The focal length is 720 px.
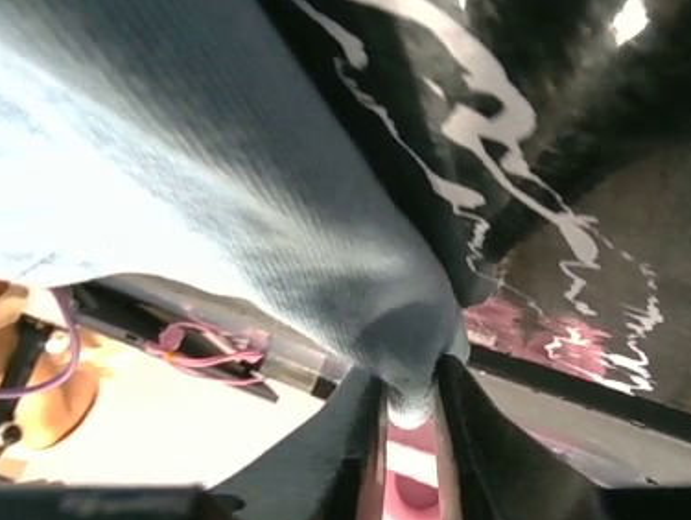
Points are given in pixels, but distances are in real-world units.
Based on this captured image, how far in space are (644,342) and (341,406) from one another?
0.167 ft

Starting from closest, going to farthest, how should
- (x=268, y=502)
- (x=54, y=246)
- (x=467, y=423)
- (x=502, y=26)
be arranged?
(x=502, y=26), (x=268, y=502), (x=467, y=423), (x=54, y=246)

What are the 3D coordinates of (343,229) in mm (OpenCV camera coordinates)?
(0, -3, 84)

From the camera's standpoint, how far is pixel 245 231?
0.081 metres

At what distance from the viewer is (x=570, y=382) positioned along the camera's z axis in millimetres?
201

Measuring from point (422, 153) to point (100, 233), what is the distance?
0.093m

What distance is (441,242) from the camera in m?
0.109

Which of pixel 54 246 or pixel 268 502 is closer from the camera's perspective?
pixel 268 502

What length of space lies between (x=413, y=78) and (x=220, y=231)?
29mm

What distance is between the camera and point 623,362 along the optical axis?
137 mm

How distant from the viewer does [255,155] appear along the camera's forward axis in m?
0.066

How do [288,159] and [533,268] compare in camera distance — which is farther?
[533,268]

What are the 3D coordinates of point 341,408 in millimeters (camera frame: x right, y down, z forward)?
(0, 22, 110)

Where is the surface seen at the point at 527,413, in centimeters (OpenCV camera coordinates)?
(6.5, 5.5, 25.2)

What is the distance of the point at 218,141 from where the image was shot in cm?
6.3

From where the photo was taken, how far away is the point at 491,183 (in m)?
0.079

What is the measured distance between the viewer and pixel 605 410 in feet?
0.659

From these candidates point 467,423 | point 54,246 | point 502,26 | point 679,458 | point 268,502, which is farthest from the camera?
point 679,458

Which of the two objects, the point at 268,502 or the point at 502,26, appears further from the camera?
the point at 268,502

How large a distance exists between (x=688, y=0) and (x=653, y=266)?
0.047 metres

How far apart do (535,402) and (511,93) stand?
185 millimetres

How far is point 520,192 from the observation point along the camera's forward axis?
7.7cm

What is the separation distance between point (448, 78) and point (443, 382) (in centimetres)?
7.3
